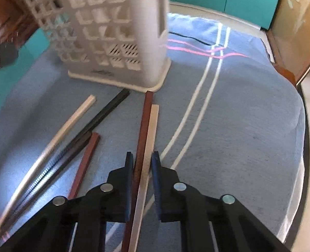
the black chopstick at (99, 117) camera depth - 15.2 centimeters.
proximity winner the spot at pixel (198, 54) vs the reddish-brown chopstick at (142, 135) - The reddish-brown chopstick at (142, 135).
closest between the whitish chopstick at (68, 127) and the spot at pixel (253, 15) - The whitish chopstick at (68, 127).
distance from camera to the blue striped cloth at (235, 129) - 13.3 centimeters.
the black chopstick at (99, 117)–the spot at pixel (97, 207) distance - 10.2 centimeters.
